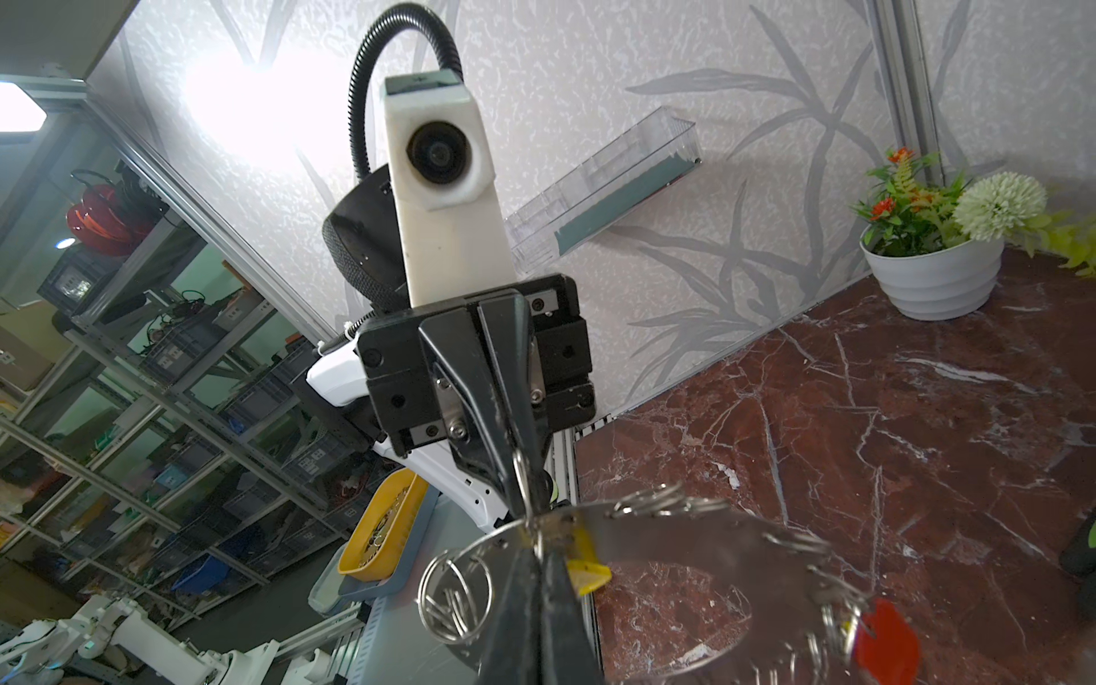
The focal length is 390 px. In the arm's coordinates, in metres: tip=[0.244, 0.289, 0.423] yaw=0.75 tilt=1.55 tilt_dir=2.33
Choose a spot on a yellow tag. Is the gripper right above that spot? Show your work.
Yellow tag: at (584, 571)
Where the gripper would land: below the picture
Error right in the picture: about 0.004 m
Error up in the picture: about 0.010 m
Picture right, in the arm's axes = (cos(yaw), sin(yaw)) = (cos(0.75), sin(0.75)) = (0.732, 0.682)
Picture up, in the arm's axes = (-sin(yaw), cos(yaw)) = (-0.682, 0.732)
Move = error right * picture right + error up * picture up = 0.004 * (0.732, 0.682) + 0.010 * (-0.682, 0.732) = (-0.004, 0.010) m
New position = tip + move = (0.244, 0.289) + (-0.004, 0.010) = (0.240, 0.299) m
Distance to move = sqrt((-0.004)^2 + 0.010^2) = 0.011 m
Lined up (within 0.02 m)? 0.011 < 0.02, so yes
